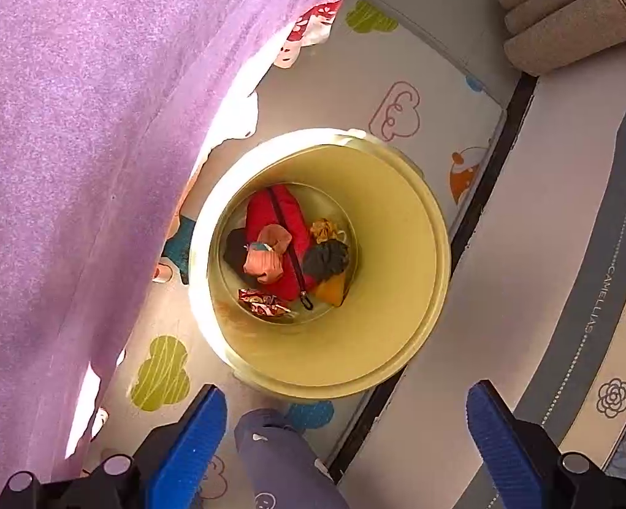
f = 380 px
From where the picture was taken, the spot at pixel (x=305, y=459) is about 51.9 cm away.
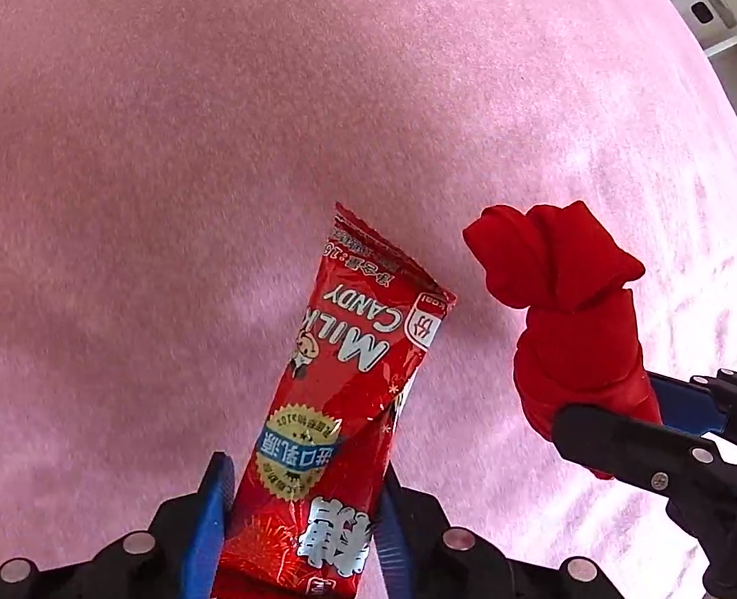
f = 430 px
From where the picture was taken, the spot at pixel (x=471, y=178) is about 21.9 cm away.
